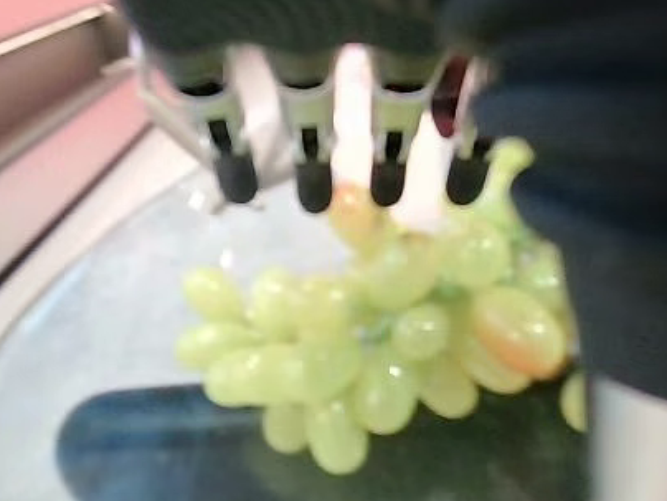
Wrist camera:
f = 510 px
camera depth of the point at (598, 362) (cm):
6.3
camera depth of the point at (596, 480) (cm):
7.0
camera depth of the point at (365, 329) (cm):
15.2
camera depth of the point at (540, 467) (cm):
14.7
